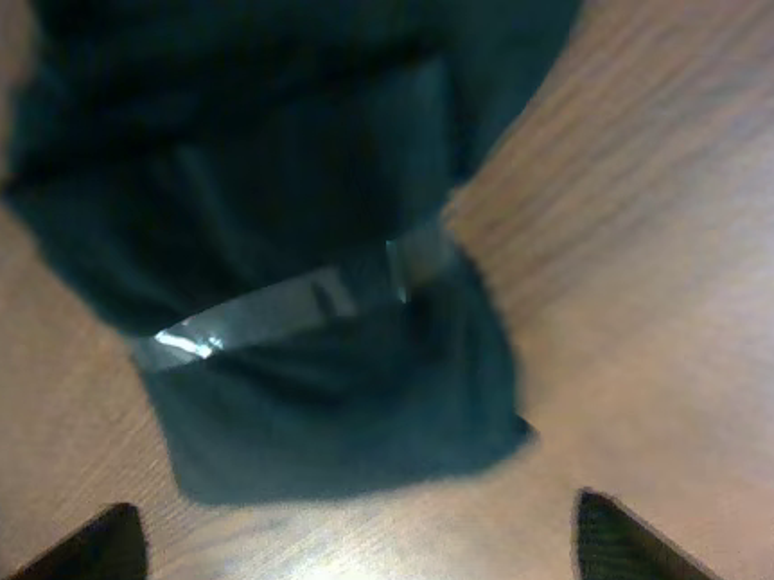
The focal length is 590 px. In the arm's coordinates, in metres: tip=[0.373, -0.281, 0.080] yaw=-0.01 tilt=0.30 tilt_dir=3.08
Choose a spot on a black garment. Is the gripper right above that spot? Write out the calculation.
Black garment: pixel (250, 133)
Spot straight below the gripper: (415, 343)
Gap right in the picture ~ -0.047 m
Gap up in the picture ~ 0.054 m
Picture right, in the arm's axes = (cos(yaw), sin(yaw)) = (cos(-0.01), sin(-0.01)) = (1.000, -0.010)
Picture up, in the arm's axes = (-sin(yaw), cos(yaw)) = (0.010, 1.000)
Move = gap right * picture right + gap up * picture up = -0.047 * (1.000, -0.010) + 0.054 * (0.010, 1.000) = (-0.046, 0.054) m
New position = tip + move = (0.373, -0.281) + (-0.046, 0.054) = (0.327, -0.227) m
Distance to move = sqrt((-0.046)**2 + 0.054**2) = 0.071 m
Lined up (within 0.02 m)? 0.071 >= 0.02, so no
